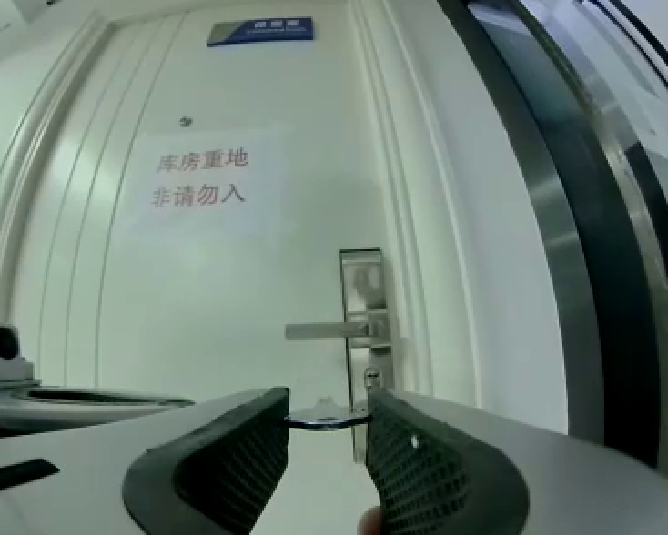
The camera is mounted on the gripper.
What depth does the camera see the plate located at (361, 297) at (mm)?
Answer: About 422 millimeters from the camera.
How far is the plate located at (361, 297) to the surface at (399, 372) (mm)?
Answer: Estimated: 126 millimeters.
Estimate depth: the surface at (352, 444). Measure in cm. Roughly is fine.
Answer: The camera is 37 centimeters from the surface at (352, 444).
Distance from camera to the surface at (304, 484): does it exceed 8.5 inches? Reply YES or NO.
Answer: YES
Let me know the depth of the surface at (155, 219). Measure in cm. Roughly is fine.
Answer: Looks like 43 centimeters.
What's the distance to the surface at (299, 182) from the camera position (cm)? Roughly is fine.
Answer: 47 centimeters or so.
